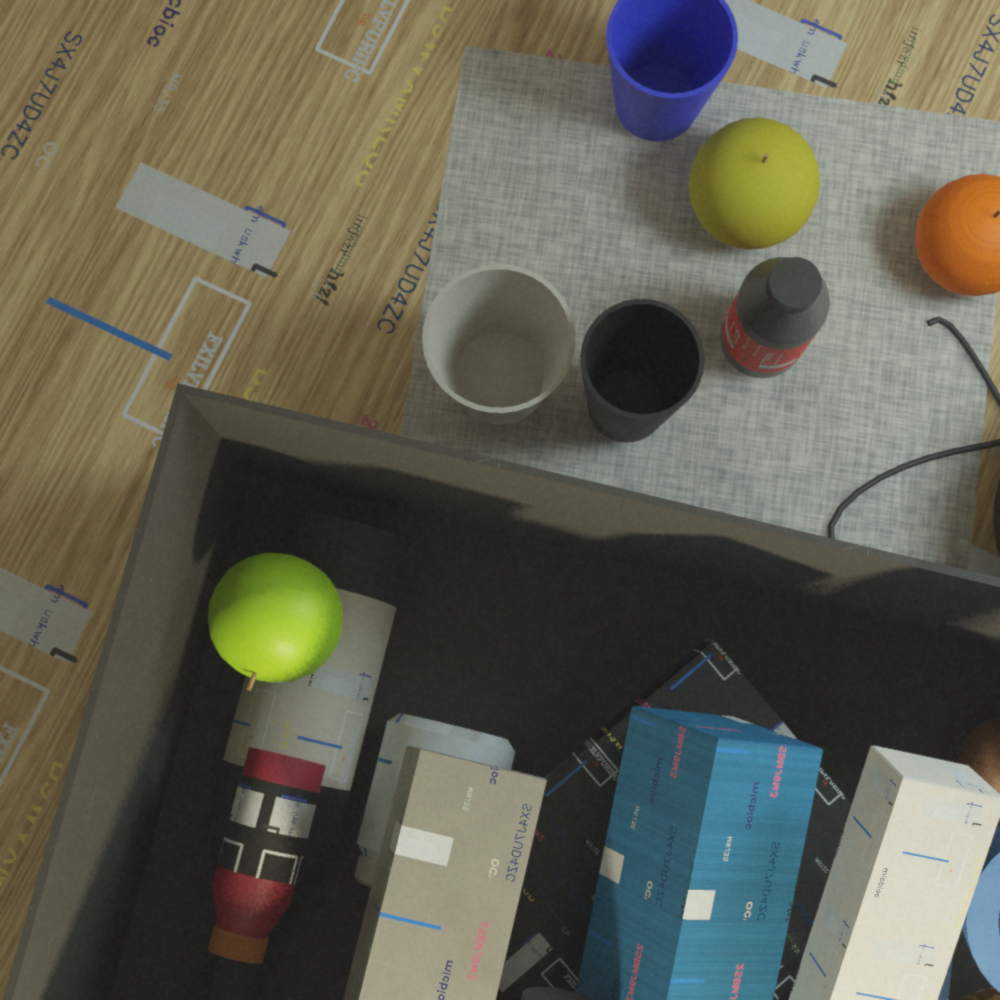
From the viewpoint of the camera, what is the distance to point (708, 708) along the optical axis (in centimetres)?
85.7

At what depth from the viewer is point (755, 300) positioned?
909 millimetres

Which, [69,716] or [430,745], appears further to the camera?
[69,716]

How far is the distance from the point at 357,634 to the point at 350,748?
0.07 meters

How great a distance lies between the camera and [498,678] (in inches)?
37.95

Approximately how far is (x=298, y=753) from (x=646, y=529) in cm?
23.5

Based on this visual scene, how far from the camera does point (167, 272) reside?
1.01m

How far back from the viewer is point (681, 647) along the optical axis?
3.172 ft

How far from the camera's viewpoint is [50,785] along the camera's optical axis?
95.6 centimetres

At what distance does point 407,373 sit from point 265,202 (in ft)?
0.48

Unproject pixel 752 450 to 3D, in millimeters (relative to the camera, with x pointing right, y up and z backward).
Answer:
(160, 31, -990)

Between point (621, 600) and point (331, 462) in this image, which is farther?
point (621, 600)

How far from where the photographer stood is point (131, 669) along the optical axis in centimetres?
79.9

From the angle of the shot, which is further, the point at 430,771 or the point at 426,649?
the point at 426,649

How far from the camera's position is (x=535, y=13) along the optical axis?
1.04 m

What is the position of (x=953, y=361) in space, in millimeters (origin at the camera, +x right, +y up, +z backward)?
(290, 89, -1000)

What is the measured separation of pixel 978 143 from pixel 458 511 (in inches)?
16.71
